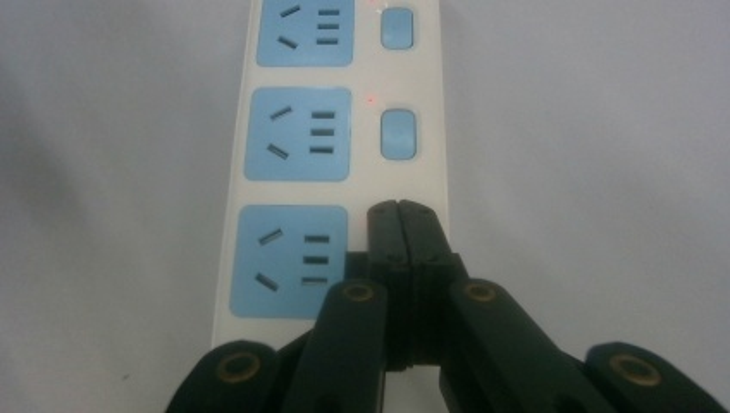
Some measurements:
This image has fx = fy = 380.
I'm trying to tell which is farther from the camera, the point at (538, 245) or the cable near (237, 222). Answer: no cable in this image
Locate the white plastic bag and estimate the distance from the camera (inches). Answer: no white plastic bag in view
